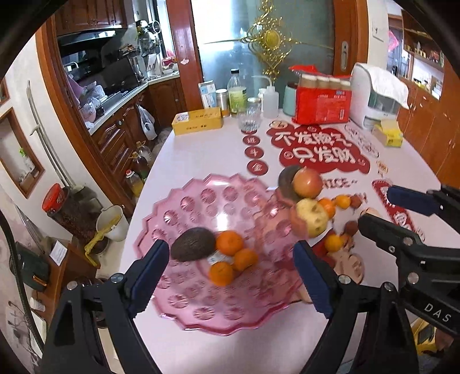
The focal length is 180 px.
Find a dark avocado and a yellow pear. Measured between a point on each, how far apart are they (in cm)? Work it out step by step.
Dark avocado: at (193, 247), depth ~ 27.2 cm
Yellow pear: at (311, 219), depth ~ 27.5 cm
Gap in the image plane ~ 20.2 cm
Depth gap = 27.5 - 27.2 = 0.3 cm
Distance = sqrt(gap in the image plane**2 + depth gap**2) = sqrt(20.2**2 + 0.3**2) = 20.2 cm
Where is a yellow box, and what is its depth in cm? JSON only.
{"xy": [198, 122], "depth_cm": 59.2}
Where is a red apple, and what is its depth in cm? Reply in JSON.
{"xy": [307, 182], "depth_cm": 33.5}
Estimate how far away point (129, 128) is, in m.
1.396
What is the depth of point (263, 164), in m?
0.462
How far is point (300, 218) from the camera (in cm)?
26.3
